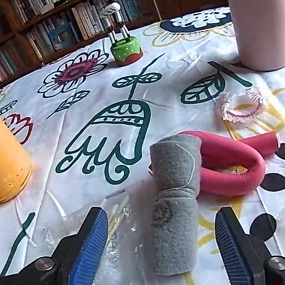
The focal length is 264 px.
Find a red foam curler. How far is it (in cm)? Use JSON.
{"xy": [230, 164], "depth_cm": 17.4}
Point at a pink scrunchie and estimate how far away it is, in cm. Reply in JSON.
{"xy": [241, 104], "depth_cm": 22.6}
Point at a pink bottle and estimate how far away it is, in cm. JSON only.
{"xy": [256, 2], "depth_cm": 22.0}
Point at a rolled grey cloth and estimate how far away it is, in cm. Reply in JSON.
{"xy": [174, 207], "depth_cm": 14.8}
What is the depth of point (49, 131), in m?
0.313
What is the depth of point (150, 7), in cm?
132.0
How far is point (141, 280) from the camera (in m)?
0.146
